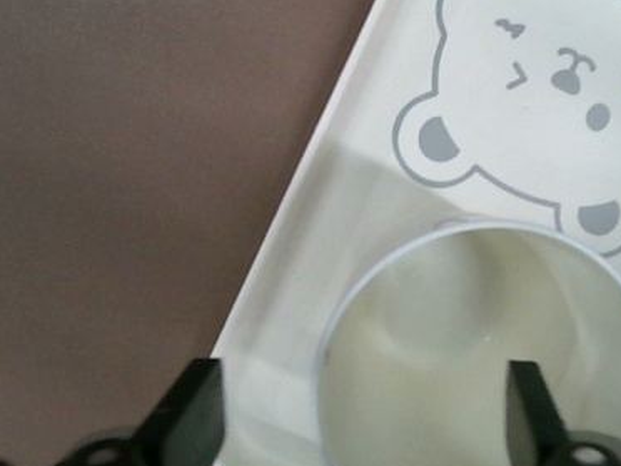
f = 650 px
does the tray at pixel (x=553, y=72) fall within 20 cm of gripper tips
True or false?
True
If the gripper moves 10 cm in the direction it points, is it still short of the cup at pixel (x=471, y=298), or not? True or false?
False
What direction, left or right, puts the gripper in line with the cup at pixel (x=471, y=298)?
right
